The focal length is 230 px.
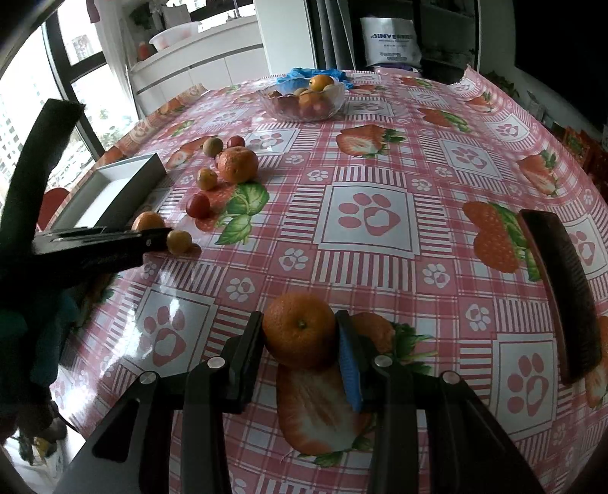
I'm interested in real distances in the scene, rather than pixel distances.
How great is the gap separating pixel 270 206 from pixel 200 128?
11.73 inches

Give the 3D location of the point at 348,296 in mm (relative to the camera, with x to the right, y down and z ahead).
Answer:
(30, 22, 137)

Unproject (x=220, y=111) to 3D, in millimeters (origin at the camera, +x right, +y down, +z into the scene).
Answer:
(-161, -306, 393)

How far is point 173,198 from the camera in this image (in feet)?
0.754

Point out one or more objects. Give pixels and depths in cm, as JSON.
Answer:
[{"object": "mandarin", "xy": [300, 330], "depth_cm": 9.6}]

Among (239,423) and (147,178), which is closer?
(239,423)

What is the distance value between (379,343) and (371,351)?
3.9 cm

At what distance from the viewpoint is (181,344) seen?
0.134 meters

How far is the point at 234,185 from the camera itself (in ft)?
0.723

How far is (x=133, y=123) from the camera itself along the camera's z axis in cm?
131.0

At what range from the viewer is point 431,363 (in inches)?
4.15

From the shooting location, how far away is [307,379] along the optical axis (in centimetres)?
11.3

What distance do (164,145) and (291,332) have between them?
434mm

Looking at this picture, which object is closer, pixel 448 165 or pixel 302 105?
pixel 448 165

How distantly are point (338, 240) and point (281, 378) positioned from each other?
9.8cm

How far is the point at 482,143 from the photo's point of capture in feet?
0.720

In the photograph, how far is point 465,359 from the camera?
101 millimetres

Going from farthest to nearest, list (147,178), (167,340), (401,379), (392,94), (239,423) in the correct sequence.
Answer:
(392,94)
(147,178)
(167,340)
(239,423)
(401,379)
